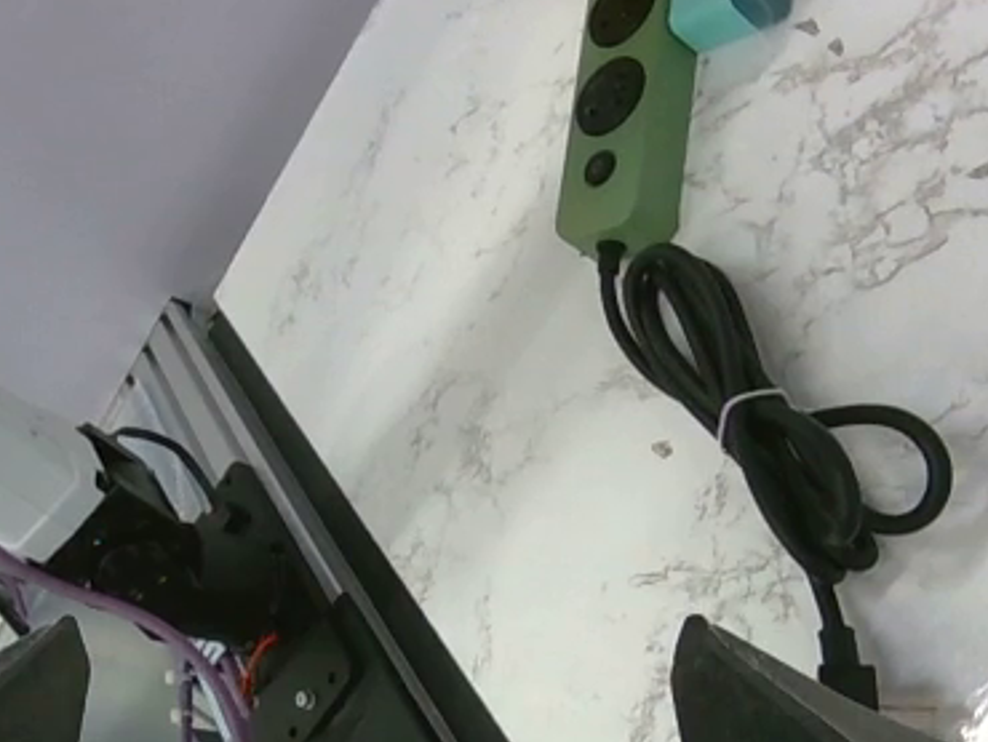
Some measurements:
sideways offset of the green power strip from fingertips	11 cm to the right
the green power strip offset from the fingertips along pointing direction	33 cm
